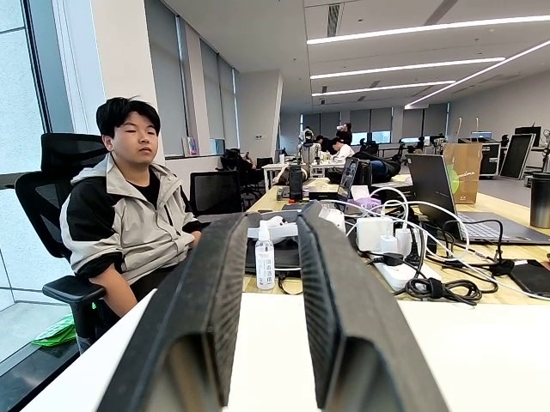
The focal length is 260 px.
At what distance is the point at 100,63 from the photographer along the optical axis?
1237mm

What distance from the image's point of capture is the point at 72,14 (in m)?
1.171

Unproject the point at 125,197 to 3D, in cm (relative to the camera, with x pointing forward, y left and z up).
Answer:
(91.0, 51.6, 5.1)

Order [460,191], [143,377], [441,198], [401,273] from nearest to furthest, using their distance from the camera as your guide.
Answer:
[143,377] → [401,273] → [441,198] → [460,191]

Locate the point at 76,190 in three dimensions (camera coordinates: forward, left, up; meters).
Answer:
(0.847, 0.637, 0.072)

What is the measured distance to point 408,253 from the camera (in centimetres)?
56.6

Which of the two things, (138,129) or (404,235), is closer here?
(404,235)

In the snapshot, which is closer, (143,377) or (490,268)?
(143,377)

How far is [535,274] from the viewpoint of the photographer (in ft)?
1.700

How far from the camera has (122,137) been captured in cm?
90.2

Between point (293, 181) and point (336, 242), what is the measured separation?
4.480ft

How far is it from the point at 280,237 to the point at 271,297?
196 millimetres

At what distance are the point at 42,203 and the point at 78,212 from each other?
0.229 metres

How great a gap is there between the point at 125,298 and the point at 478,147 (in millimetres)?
1499

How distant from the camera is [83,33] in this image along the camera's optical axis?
3.911 ft

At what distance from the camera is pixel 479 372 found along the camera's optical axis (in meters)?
0.309

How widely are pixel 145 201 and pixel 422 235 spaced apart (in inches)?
34.91

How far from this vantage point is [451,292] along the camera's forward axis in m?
0.477

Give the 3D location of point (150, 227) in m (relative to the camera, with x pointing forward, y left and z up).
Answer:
(0.982, 0.461, -0.054)

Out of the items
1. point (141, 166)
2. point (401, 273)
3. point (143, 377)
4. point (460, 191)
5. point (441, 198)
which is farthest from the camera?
point (460, 191)

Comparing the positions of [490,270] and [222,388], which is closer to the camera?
[222,388]

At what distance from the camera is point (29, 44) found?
1.218 metres

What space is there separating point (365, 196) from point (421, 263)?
0.609 meters
